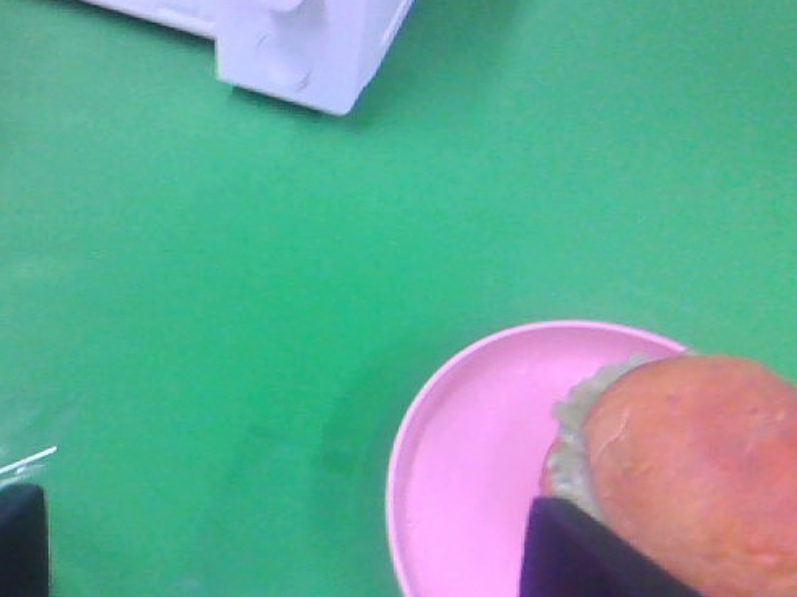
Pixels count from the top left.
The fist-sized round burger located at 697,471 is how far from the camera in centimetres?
30.6 cm
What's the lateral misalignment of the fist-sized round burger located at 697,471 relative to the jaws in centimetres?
15.5 cm to the right
